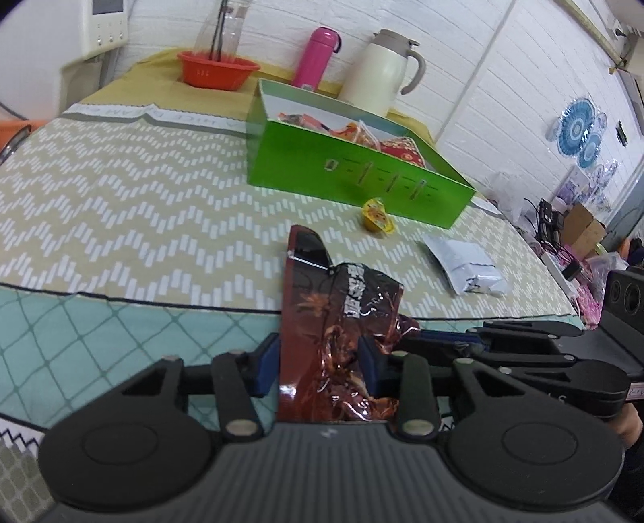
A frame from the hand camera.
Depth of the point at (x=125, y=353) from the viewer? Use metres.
0.123m
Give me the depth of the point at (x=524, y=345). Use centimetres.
17.8cm
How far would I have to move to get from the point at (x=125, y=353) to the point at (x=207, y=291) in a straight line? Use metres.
0.066m
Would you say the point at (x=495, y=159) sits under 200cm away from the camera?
yes
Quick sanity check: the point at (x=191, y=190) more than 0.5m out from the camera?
no
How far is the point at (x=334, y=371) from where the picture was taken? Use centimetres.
14.2cm
